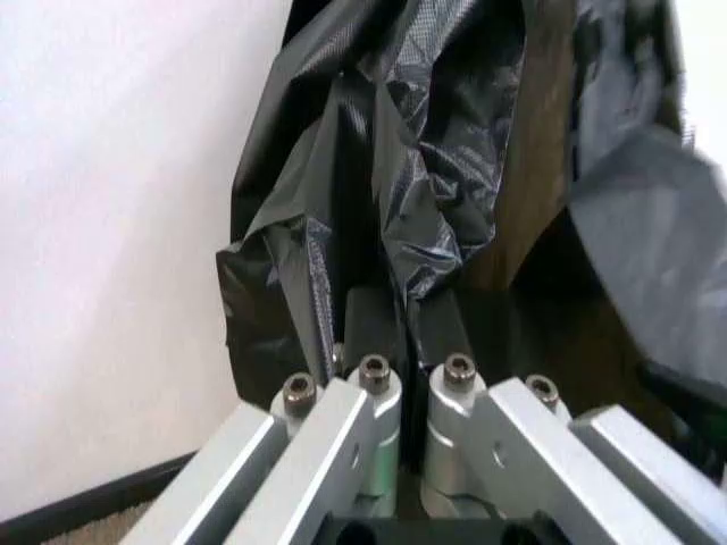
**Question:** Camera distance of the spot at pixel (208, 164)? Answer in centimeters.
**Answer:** Approx. 25.4 centimeters

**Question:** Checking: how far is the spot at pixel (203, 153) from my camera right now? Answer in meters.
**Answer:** Approx. 0.249 meters

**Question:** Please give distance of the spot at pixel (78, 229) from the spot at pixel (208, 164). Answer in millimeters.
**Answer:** Approx. 88 millimeters

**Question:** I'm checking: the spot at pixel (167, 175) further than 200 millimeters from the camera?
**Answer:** Yep

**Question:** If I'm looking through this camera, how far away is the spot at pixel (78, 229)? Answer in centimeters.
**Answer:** Approx. 23.9 centimeters

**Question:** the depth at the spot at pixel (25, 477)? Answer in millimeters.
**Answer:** Approx. 310 millimeters

